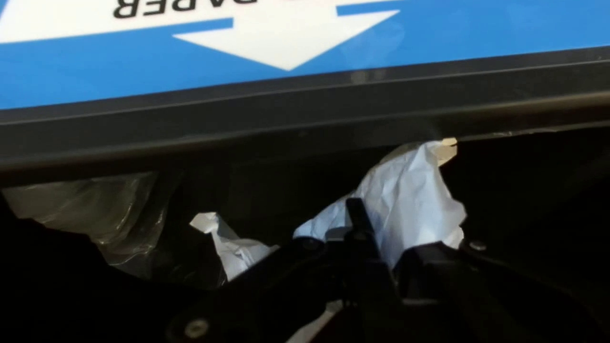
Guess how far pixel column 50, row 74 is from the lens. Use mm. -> Somewhere near 145 mm.
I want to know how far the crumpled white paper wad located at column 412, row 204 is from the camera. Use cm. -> The depth is 13.2 cm.
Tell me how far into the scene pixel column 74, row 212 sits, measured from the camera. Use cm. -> It's 22.1 cm away.
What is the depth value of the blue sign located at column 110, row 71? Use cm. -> 14.4 cm or so.
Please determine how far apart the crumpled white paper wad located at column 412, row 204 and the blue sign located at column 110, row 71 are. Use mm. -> Just about 133 mm.
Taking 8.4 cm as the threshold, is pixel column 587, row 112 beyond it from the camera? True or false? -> True.
